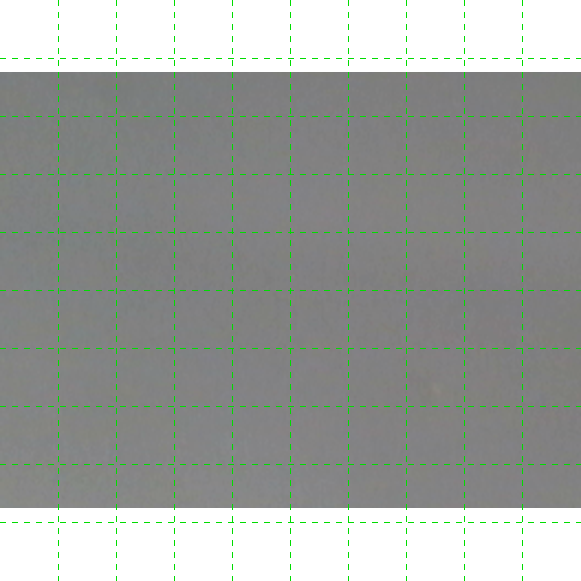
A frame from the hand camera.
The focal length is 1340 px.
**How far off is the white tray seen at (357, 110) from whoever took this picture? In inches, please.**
The estimated depth of the white tray seen at (357, 110) from the camera is 19.7 inches.

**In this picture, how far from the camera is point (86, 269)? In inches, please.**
Looking through the camera, point (86, 269) is about 20.2 inches away.

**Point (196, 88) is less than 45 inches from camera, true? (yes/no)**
yes

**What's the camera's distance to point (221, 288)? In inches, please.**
Relative to the camera, point (221, 288) sits at a depth of 20.0 inches.

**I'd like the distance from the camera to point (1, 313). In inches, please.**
From the lens, point (1, 313) is about 20.4 inches away.

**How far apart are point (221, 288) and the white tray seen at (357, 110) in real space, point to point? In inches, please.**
Measured point to point, point (221, 288) and the white tray seen at (357, 110) are 3.3 inches apart.

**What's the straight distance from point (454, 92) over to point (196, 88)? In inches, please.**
As the crow flies, point (454, 92) to point (196, 88) is 3.8 inches.

